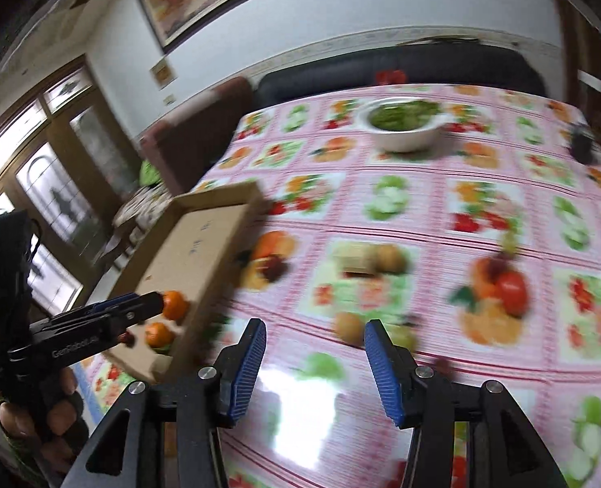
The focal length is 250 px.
Input: Which is nearest the camera out of the yellow fruit at pixel (348, 326) and the spot at pixel (187, 283)?
Output: The yellow fruit at pixel (348, 326).
Input: Report the depth value at the spot at pixel (473, 88).
Output: 35.6 centimetres.
Input: depth of the spot at pixel (100, 236)
Output: 238.9 centimetres.
Input: The yellow fruit at pixel (348, 326) from the spot at pixel (126, 249), distance?
Output: 186.8 centimetres.
